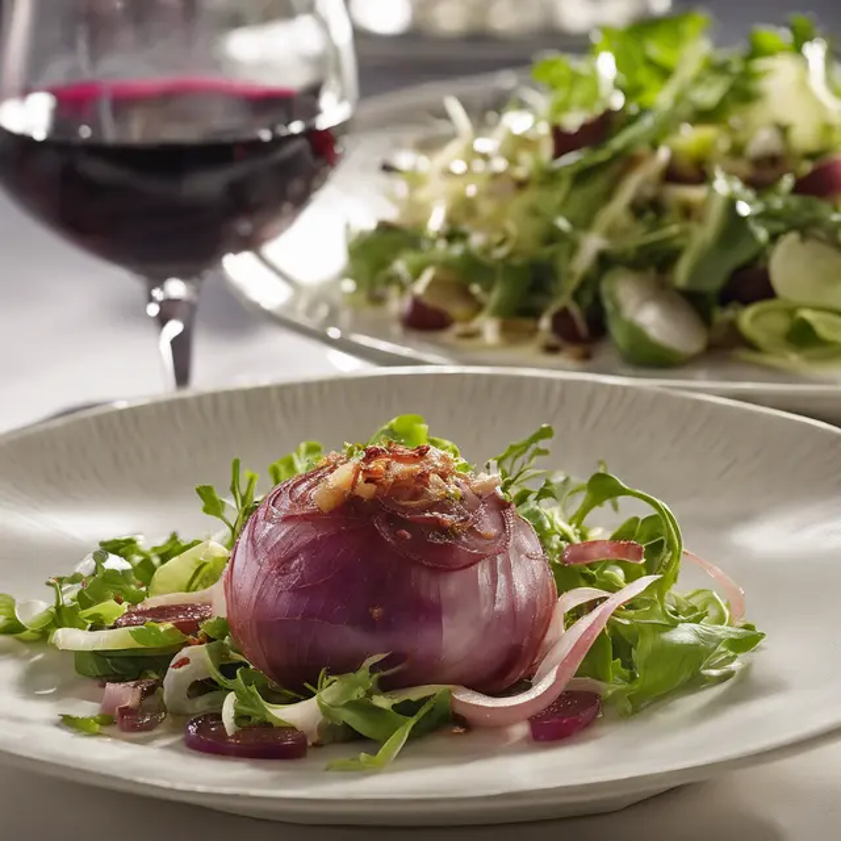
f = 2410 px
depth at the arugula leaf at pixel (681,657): 21.7 inches.
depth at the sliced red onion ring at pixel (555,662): 22.3 inches.
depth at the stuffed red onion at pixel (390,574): 22.0 inches.
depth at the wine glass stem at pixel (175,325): 34.4 inches.
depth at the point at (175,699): 22.1 inches.
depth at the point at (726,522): 25.9 inches.
